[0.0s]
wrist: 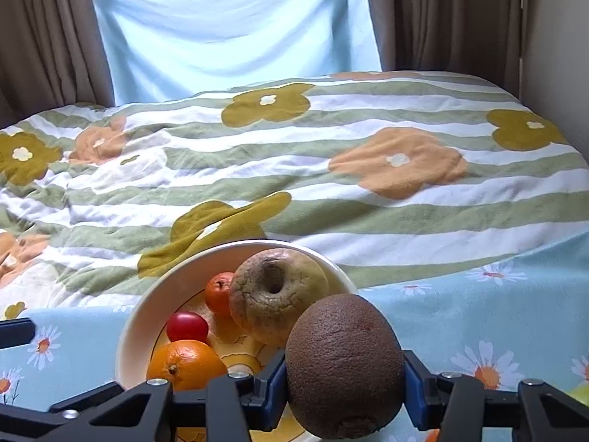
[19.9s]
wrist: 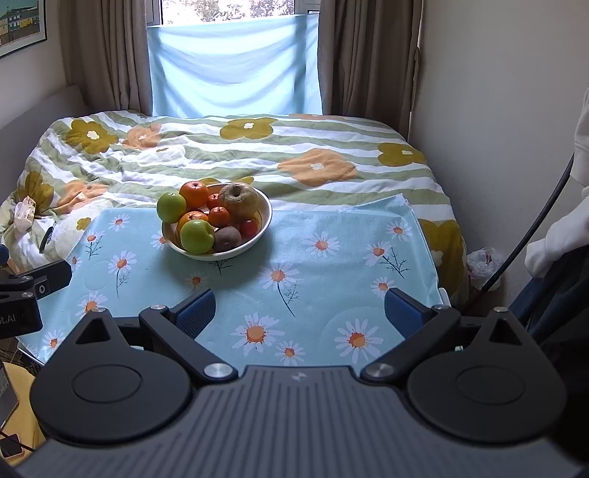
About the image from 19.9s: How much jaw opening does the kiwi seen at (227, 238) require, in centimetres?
4.2
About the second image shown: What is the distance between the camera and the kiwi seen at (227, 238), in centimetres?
40.9
